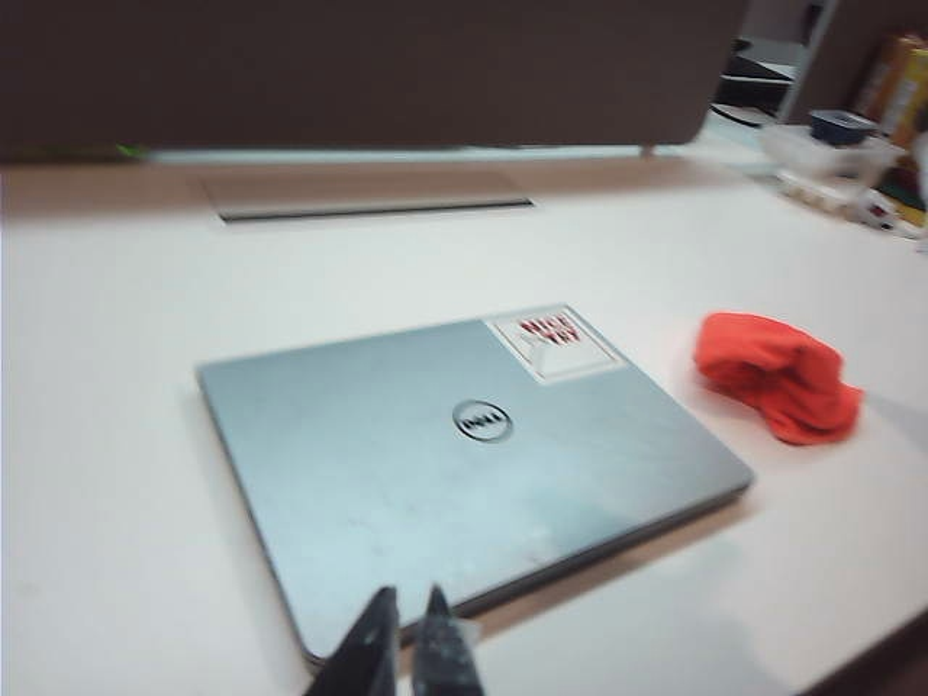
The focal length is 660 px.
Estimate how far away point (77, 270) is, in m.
0.542
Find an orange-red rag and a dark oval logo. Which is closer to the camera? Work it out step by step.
Orange-red rag: at (761, 361), depth ~ 52.7 cm
Dark oval logo: at (482, 421), depth ~ 45.8 cm
Compare the depths: 45.8 < 52.7
Closer to the camera: dark oval logo
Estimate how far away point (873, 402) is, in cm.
60.9
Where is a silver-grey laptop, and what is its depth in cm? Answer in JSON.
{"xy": [479, 457], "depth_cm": 42.9}
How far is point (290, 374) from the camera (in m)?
0.462
